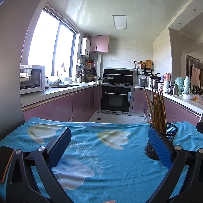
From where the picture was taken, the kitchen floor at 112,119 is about 227 cm away.
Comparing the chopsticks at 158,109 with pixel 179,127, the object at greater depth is pixel 179,127.
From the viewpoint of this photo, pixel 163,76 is 170 cm away.
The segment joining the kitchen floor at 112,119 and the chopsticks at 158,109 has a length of 204 cm.
